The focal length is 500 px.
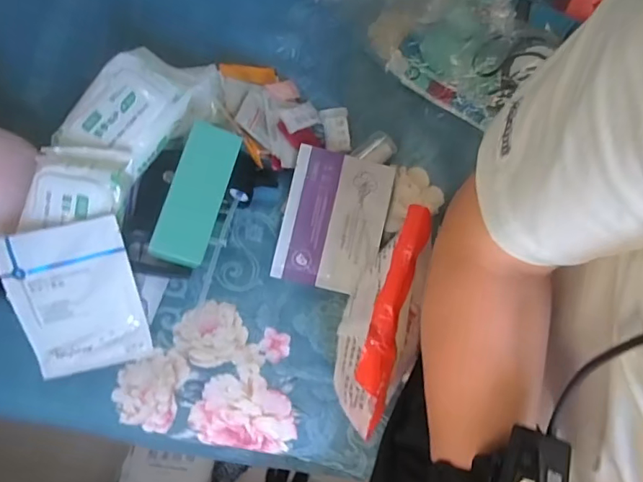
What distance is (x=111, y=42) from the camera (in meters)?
0.638

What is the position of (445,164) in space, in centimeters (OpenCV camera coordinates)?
(14.5, -9.0, 57.9)

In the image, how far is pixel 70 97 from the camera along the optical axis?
0.622 m

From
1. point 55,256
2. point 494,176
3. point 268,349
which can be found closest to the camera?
point 494,176

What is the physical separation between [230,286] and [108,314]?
12.5 cm

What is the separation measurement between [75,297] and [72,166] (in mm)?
130

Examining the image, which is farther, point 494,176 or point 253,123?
point 253,123

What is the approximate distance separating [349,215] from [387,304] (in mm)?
176

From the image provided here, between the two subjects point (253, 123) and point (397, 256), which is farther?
point (253, 123)

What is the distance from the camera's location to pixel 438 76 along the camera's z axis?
0.581m

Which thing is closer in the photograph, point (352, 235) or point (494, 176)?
point (494, 176)

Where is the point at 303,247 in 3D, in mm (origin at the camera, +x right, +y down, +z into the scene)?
(-19, 6, 559)

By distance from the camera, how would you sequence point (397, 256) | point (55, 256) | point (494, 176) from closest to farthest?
point (494, 176) → point (397, 256) → point (55, 256)

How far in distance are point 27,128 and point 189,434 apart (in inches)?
16.02

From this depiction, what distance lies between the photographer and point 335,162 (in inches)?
22.03

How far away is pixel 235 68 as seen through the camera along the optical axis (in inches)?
22.93

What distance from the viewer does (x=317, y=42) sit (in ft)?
2.029

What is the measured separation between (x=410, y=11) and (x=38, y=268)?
51.8cm

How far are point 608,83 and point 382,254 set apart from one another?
0.956 feet

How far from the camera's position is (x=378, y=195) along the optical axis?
0.565 metres

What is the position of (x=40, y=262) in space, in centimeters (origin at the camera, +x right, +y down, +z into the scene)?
(-26.7, 2.0, 48.5)

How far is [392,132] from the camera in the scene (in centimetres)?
58.6

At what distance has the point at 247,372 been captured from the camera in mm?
533
